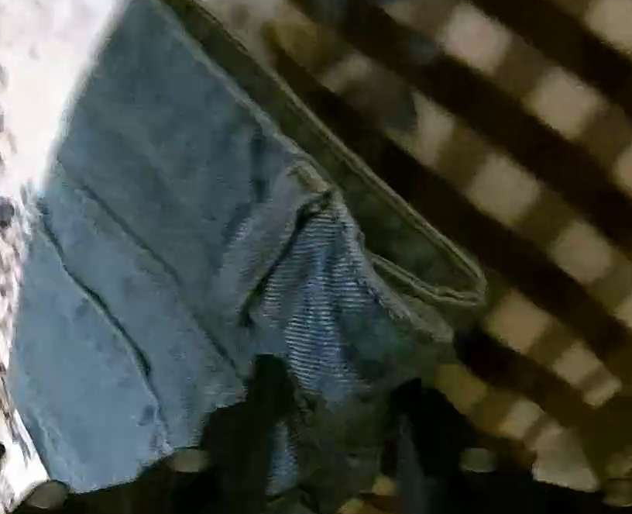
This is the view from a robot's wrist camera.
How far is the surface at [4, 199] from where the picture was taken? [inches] The surface at [4, 199] sits about 16.8 inches away.
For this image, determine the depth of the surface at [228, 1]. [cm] That's 19.7 centimeters.
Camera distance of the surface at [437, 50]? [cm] It's about 14.4 centimeters away.
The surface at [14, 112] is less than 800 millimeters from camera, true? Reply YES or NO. YES
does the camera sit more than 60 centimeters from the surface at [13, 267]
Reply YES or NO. NO
